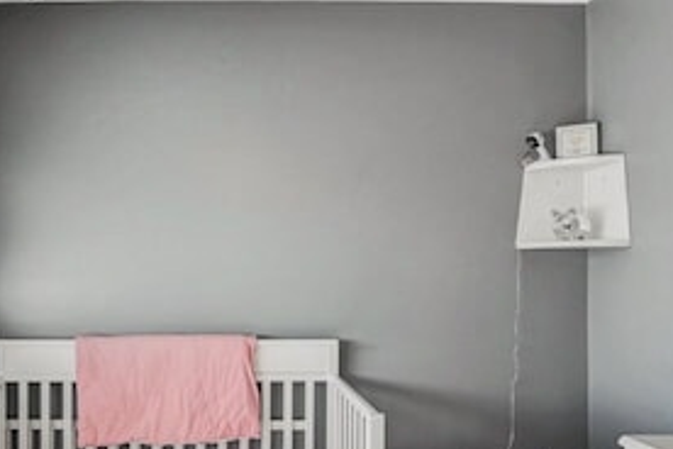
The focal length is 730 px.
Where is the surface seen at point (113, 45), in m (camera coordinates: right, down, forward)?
(-0.93, -0.74, 2.95)

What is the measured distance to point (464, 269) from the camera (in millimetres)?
3173

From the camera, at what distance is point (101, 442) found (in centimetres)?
276

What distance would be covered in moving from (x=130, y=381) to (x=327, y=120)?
1.34 meters

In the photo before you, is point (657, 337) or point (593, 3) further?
point (593, 3)

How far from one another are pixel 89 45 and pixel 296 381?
163 centimetres

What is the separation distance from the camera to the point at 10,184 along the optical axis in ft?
9.41

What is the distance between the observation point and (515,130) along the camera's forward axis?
3.23m

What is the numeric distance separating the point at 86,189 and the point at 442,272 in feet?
4.98

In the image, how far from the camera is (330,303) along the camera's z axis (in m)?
3.08

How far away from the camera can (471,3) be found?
3208 millimetres

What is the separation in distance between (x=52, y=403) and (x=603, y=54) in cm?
265

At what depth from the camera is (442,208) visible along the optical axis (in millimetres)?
3165

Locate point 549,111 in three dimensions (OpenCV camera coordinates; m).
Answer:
(0.86, -0.47, 3.26)

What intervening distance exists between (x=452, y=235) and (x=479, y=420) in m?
0.78

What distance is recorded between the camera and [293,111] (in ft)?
10.1

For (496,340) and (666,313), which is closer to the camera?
(666,313)

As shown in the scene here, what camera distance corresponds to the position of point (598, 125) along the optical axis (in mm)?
3166

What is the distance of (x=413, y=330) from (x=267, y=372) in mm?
636

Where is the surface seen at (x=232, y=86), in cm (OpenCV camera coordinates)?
(-44, -57, 303)
